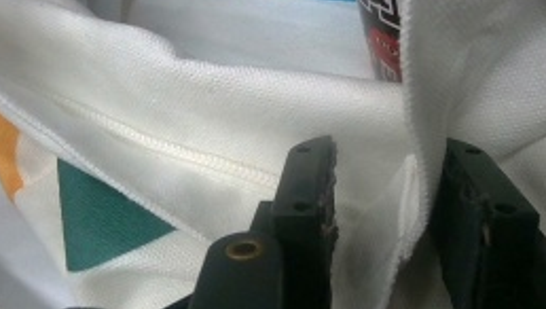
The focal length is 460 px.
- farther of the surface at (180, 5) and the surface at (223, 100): the surface at (180, 5)
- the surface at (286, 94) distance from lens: 0.098 m
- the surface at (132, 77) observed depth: 0.107 m
